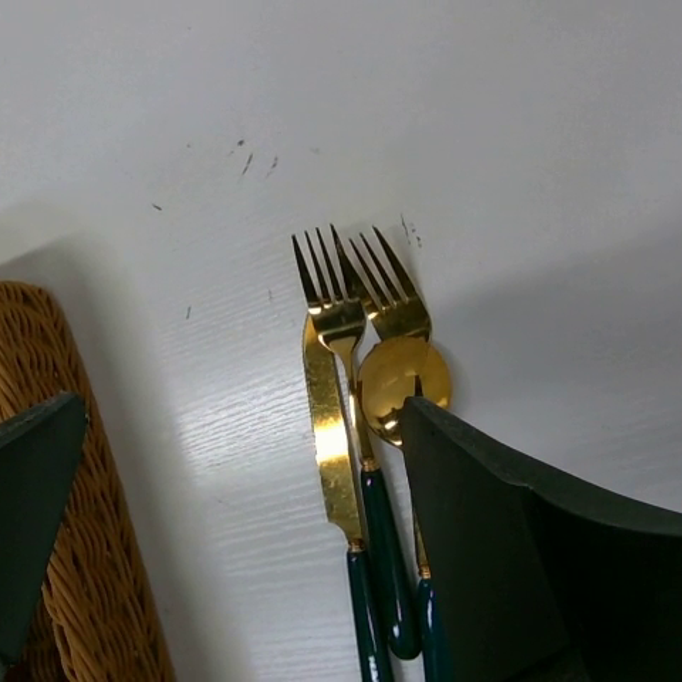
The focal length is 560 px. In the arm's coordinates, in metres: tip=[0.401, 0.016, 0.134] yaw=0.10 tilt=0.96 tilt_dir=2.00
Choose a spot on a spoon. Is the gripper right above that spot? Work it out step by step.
Spoon: at (405, 381)
Where the gripper would land: (355, 384)
Gap right in the picture ≈ 0.022 m
Gap up in the picture ≈ 0.002 m
Picture right, in the arm's axes = (cos(yaw), sin(yaw)) = (cos(0.10), sin(0.10)) = (0.995, 0.100)
Picture up, in the arm's axes = (-sin(yaw), cos(yaw)) = (-0.100, 0.995)
Move = gap right × picture right + gap up × picture up = 0.022 × (0.995, 0.100) + 0.002 × (-0.100, 0.995) = (0.022, 0.004) m
Goal = tip + move = (0.401, 0.016) + (0.022, 0.004) = (0.423, 0.020) m
Length of the move = √(0.022² + 0.004²) = 0.022 m
Lined up (within 0.02 m)? 0.022 ≥ 0.02, so no
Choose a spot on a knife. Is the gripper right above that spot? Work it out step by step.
Knife: at (331, 441)
Where the gripper would land: (355, 384)
Gap right in the picture ≈ -0.012 m
Gap up in the picture ≈ -0.027 m
Picture right, in the arm's axes = (cos(yaw), sin(yaw)) = (cos(0.10), sin(0.10)) = (0.995, 0.100)
Picture up, in the arm's axes = (-sin(yaw), cos(yaw)) = (-0.100, 0.995)
Move = gap right × picture right + gap up × picture up = -0.012 × (0.995, 0.100) + (-0.027) × (-0.100, 0.995) = (-0.009, -0.028) m
Goal = tip + move = (0.401, 0.016) + (-0.009, -0.028) = (0.392, -0.012) m
Length of the move = √((-0.009)² + (-0.028)²) = 0.029 m
Lined up (within 0.02 m)? 0.029 ≥ 0.02, so no
